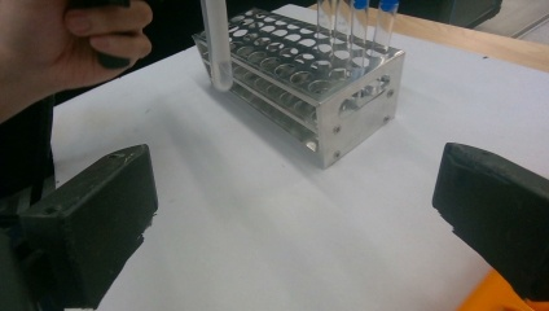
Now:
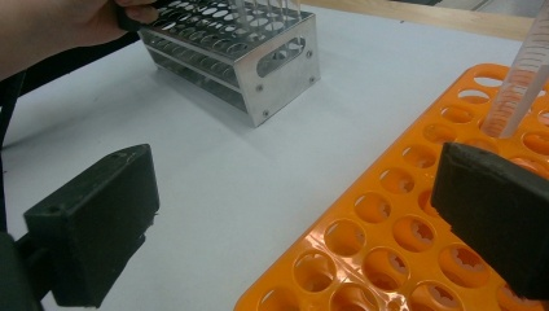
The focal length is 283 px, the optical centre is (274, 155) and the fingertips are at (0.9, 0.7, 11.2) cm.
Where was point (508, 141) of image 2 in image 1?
out of view
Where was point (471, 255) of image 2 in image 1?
out of view
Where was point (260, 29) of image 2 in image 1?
[343, 64]
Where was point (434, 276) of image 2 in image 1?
out of view
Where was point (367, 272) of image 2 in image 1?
out of view
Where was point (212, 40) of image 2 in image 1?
[289, 71]
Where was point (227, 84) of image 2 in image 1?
[300, 121]
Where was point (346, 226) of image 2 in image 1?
out of view
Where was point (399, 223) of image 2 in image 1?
out of view
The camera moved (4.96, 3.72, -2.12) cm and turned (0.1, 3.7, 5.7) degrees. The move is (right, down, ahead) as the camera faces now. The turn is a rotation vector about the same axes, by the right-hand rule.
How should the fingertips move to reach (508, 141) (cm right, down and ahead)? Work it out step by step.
Same point in image 1: out of view, so can't triangulate
Depth by eye ≈ 15.5 cm
Right of the camera ≈ 13.0 cm
Down from the camera ≈ -0.7 cm
Offset = (right, down, depth) - fingertips = (13.0, -0.7, 15.5) - (0.9, 0.7, 11.2) = (12.1, -1.4, 4.3) cm
Between the fingers? no
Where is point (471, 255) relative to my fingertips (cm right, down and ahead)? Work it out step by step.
Same point in image 1: out of view, so can't triangulate
Depth by eye ≈ 12.3 cm
Right of the camera = (x - centre x) × depth / focal length = (471 - 274) × 12.3 / 283 = 8.6 cm
Down from the camera = (y - centre y) × depth / focal length = (255 - 155) × 12.3 / 283 = 4.3 cm
Offset = (right, down, depth) - fingertips = (8.6, 4.3, 12.3) - (0.9, 0.7, 11.2) = (7.7, 3.6, 1.1) cm
Between the fingers? no
